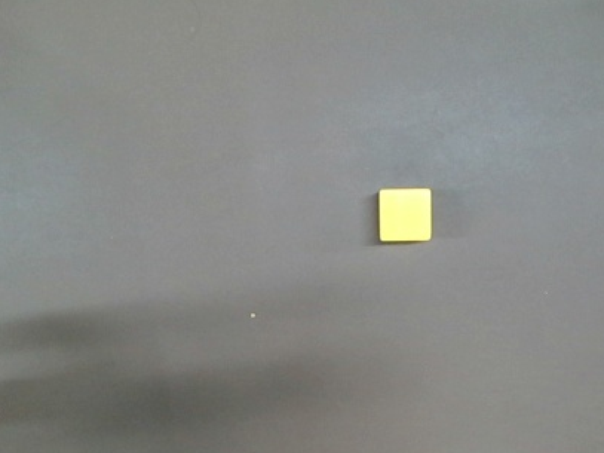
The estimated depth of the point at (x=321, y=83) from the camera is 59.8 centimeters.
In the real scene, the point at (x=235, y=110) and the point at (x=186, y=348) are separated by 25.8 centimeters, point to point.
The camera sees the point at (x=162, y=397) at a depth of 63.6 centimeters.
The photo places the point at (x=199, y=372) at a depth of 62.9 centimeters.
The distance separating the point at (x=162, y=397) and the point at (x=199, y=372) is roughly 5.2 centimeters.
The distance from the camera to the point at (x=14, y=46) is 63.6 centimeters.
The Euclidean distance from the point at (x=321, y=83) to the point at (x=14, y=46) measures 32.1 centimeters.
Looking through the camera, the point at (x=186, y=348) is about 63.0 centimeters away.
